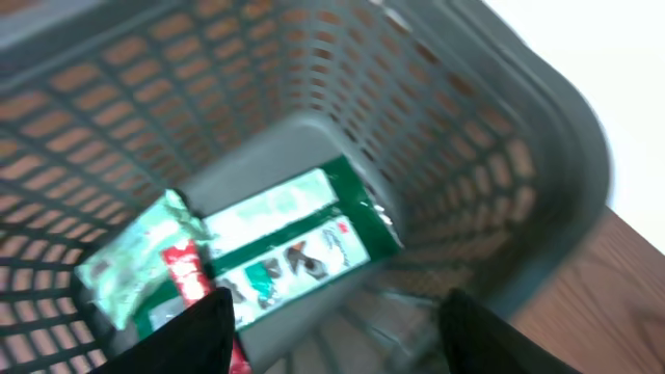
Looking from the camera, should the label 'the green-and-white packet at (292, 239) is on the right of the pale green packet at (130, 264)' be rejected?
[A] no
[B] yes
A
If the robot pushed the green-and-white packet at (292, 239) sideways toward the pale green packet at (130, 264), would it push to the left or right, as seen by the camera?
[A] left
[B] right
A
